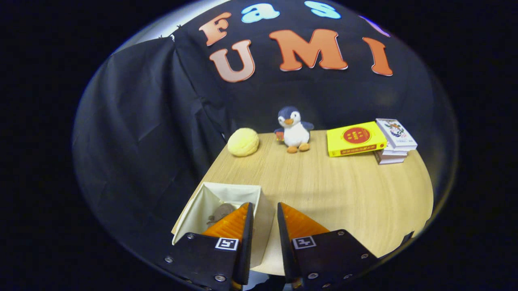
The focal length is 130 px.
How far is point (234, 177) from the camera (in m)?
0.579
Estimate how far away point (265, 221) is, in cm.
30.1
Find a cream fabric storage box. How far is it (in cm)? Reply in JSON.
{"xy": [197, 207], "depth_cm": 32.1}
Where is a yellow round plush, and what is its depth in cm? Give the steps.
Location: (243, 142)
Edge pixels: (227, 142), (259, 142)
Span in pixels = 259 - 227 = 32 px
True span ≈ 16.2 cm
Distance from the camera = focal length × true span / span in pixels = 130 × 16.2 / 32 = 65.8 cm
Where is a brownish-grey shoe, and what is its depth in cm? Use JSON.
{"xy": [221, 211], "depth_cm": 36.8}
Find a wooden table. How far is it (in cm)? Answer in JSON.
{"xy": [344, 194], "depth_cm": 37.0}
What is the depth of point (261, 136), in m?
0.804
